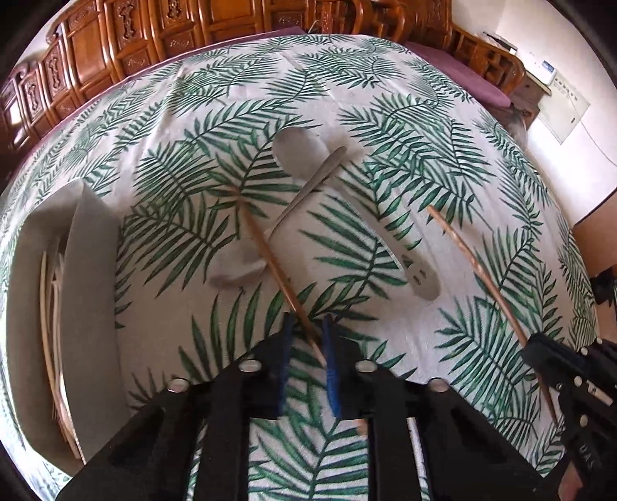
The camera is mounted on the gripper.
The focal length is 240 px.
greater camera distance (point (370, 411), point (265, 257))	point (265, 257)
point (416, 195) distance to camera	6.6 inches
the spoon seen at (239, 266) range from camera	5.6 inches
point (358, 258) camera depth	5.8 inches
